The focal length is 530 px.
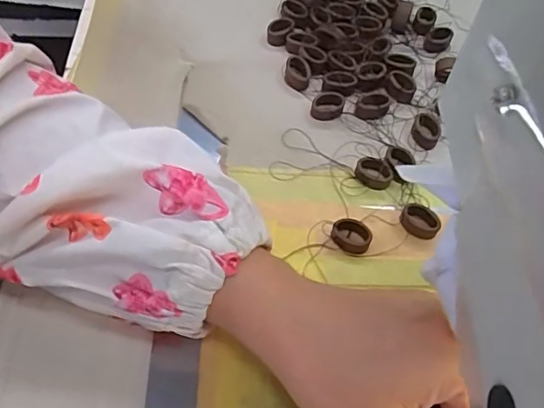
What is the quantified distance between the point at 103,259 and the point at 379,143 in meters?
0.17

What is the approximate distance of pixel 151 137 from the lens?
0.23 metres

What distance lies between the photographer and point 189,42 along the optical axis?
35.9 cm

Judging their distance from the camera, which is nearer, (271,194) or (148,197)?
(148,197)

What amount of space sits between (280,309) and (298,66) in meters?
0.19

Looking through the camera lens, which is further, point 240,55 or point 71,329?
point 240,55

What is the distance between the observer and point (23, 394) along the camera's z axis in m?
0.23

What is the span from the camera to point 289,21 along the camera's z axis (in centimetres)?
36.2

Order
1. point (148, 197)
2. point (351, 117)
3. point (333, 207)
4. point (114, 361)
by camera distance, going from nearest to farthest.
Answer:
point (148, 197)
point (114, 361)
point (333, 207)
point (351, 117)

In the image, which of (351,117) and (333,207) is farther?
(351,117)

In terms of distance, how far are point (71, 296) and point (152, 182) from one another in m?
0.06

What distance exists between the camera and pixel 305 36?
1.161 ft

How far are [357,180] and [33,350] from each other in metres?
0.19

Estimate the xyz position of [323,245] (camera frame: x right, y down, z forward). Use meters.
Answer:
(0.027, 0.022, 0.278)

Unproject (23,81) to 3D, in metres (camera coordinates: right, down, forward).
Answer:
(-0.110, -0.054, 0.236)

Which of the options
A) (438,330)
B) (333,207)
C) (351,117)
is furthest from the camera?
(351,117)

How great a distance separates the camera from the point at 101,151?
0.21m

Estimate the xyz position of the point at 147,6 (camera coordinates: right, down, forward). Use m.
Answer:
(-0.087, -0.138, 0.370)

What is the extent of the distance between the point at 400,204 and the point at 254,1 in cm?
19.4

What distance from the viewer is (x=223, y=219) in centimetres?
21.0

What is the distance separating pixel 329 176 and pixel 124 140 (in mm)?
127

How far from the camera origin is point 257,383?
0.782 ft

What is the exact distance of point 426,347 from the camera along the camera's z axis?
0.19 m
